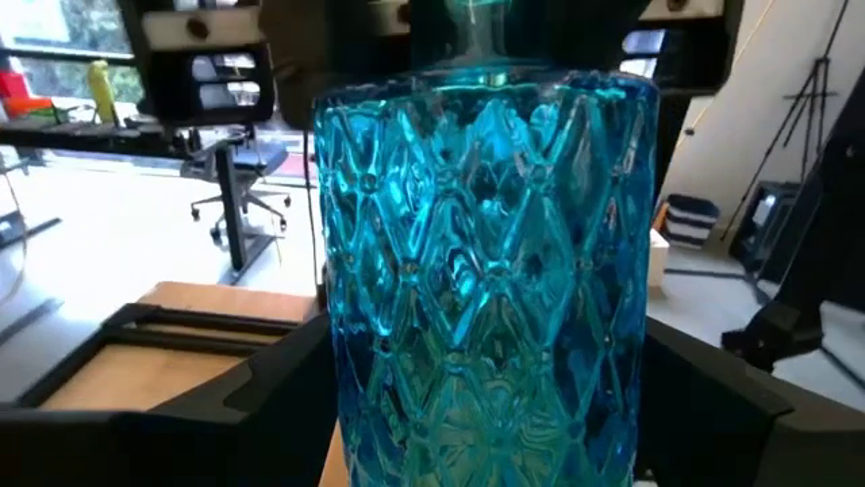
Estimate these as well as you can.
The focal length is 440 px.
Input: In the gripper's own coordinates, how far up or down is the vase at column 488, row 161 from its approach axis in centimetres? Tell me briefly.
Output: 4.5 centimeters up in the tool frame.
